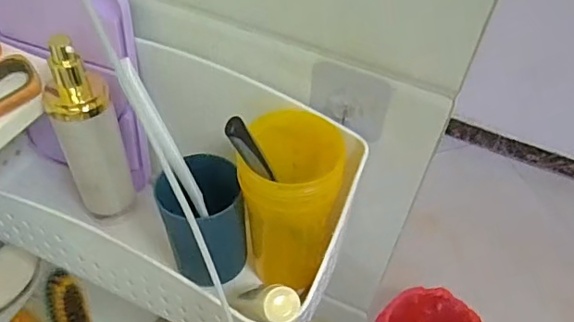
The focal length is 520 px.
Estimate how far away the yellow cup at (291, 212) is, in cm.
39.1
